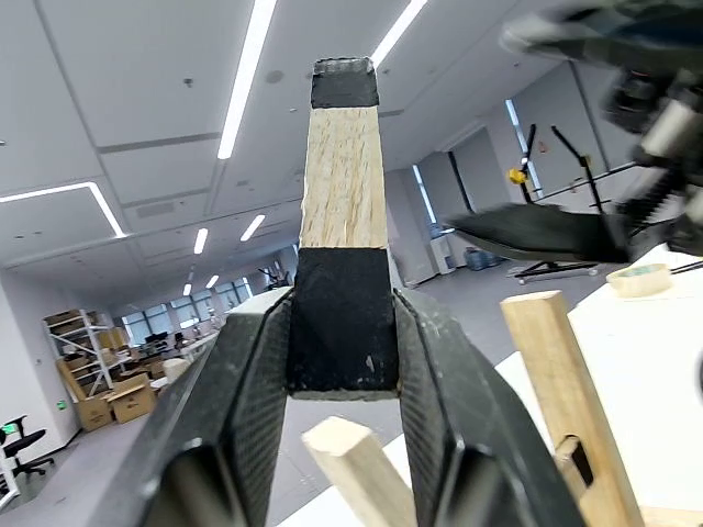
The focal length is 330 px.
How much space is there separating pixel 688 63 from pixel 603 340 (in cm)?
66.1

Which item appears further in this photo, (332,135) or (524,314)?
(524,314)

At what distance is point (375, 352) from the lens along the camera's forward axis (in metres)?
0.083

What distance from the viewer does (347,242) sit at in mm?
99

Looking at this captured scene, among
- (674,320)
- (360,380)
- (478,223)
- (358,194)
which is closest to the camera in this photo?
(360,380)

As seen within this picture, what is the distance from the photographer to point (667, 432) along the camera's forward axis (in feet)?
1.228

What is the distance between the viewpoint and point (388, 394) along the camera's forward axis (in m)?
0.083

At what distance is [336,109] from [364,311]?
7.8cm

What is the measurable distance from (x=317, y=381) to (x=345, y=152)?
7.6 centimetres

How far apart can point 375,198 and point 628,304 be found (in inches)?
34.63

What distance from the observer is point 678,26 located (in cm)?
10.1

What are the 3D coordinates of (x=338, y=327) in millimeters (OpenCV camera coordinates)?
(-3, 12, 87)

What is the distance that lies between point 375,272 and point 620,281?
0.908 m

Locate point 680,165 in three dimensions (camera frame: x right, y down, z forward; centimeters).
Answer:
(13.0, -4.6, 13.0)

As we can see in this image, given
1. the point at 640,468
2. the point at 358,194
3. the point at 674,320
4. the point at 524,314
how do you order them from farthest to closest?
the point at 674,320 > the point at 640,468 > the point at 524,314 > the point at 358,194

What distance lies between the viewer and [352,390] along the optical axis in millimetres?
80

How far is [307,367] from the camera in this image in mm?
83

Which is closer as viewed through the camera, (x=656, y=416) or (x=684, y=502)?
(x=684, y=502)

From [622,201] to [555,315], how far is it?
0.090m

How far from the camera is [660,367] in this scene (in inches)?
19.31

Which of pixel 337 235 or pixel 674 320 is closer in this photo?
pixel 337 235

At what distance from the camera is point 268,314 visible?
7.2 centimetres

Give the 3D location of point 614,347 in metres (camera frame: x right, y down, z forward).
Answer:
(0.465, 0.118, 0.589)
